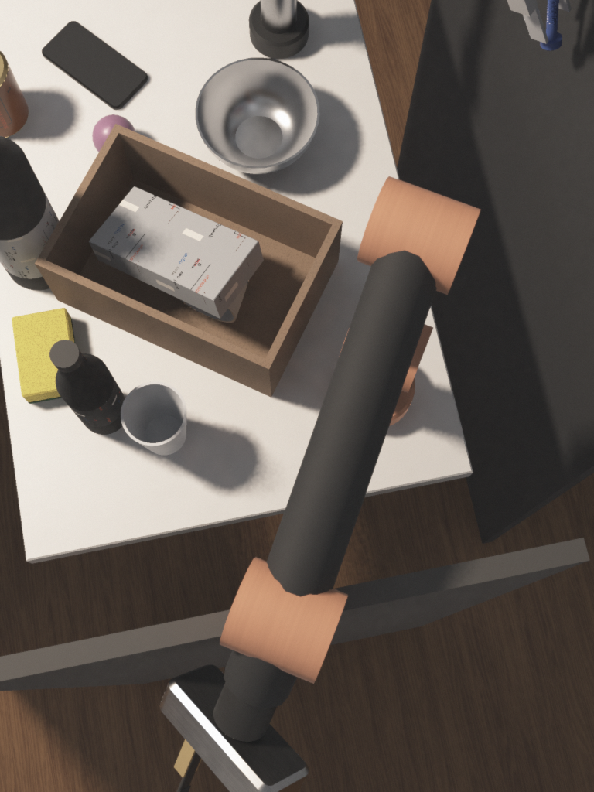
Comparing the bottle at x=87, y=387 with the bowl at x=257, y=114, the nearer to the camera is the bottle.
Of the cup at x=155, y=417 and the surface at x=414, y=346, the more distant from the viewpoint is the cup at x=155, y=417.
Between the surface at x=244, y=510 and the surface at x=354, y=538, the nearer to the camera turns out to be the surface at x=244, y=510.
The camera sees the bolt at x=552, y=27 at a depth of 1.1 metres.
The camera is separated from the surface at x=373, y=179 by 1.3 metres.
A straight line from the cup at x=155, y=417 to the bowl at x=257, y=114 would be 0.4 metres long.
